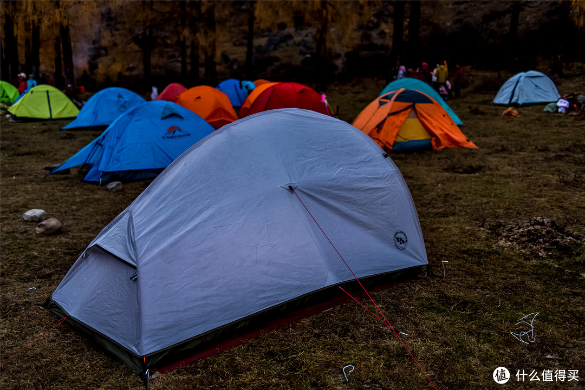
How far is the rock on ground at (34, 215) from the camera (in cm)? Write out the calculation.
Edge pixels: (22, 215), (46, 215)
Physical span: about 35.9 cm
Span in pixels = 46 - 22 = 24 px
Focal length: about 430 px
Distance from the camera = focal length * physical span / span in pixels = 430 * 35.9 / 24 = 643.2 cm
